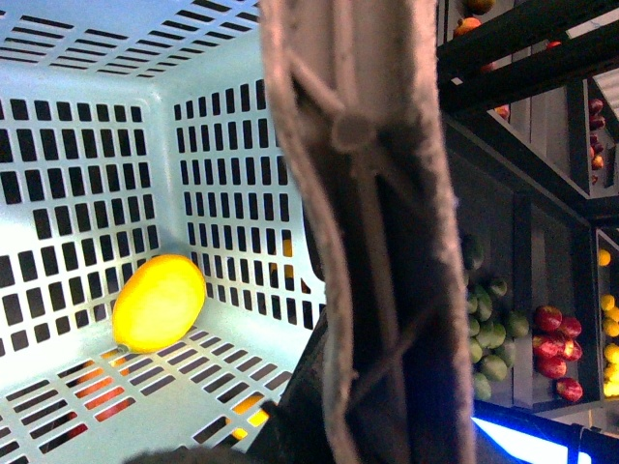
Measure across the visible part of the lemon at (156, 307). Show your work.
Actual span ≈ 8.0 cm
Endpoints: (127, 347), (191, 261)
Span in the image = √((191 − 127)² + (347 − 261)²) = 107 px
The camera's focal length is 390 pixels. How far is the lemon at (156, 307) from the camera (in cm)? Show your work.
Depth = focal length × actual span ÷ span in the image = 390 × 8.0 ÷ 107 = 29.2 cm
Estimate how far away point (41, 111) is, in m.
0.259
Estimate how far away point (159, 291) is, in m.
0.294
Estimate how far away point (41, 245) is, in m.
0.269
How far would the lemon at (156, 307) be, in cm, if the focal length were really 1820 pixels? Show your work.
Depth = focal length × actual span ÷ span in the image = 1820 × 8.0 ÷ 107 = 136.1 cm
